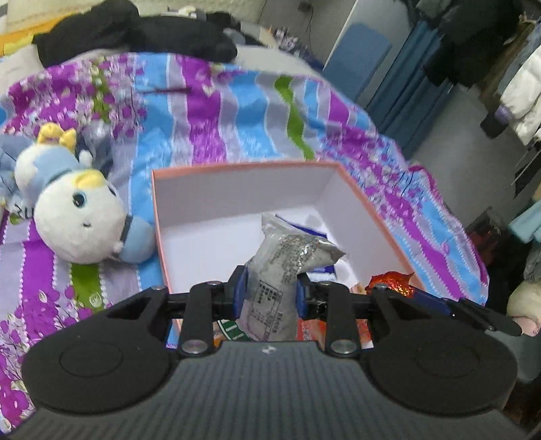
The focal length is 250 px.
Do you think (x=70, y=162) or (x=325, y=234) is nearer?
(x=70, y=162)

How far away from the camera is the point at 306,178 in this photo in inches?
16.96

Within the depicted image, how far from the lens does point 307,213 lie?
0.492 m

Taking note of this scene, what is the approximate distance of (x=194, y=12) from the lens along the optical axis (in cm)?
97.2

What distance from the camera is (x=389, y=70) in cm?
184.9

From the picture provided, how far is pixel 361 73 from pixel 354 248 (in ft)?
4.683

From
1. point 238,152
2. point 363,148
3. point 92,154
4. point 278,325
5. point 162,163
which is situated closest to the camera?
point 278,325

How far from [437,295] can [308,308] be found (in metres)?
0.510

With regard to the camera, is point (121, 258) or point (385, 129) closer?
point (121, 258)

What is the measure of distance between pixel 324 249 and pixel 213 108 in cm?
48.8

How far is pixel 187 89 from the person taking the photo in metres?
0.487

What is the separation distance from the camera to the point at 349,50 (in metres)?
1.397

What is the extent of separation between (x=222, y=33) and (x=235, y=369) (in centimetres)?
92.7

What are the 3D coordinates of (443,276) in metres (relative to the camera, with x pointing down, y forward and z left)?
(0.157, 0.498, -0.424)

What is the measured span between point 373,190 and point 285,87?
1.189 feet

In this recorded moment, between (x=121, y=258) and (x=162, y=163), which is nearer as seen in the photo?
(x=121, y=258)

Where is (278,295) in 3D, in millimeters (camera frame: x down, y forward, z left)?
(44, 130, -5)

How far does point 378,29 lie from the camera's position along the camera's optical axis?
142.7 cm

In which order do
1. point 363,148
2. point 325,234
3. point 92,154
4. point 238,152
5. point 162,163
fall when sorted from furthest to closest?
1. point 363,148
2. point 238,152
3. point 325,234
4. point 162,163
5. point 92,154

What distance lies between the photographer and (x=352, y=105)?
2.613 ft

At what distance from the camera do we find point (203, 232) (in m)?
0.396

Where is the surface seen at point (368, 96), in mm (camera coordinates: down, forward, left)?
(-1081, 2069, -923)

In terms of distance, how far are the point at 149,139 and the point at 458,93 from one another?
225.0 cm
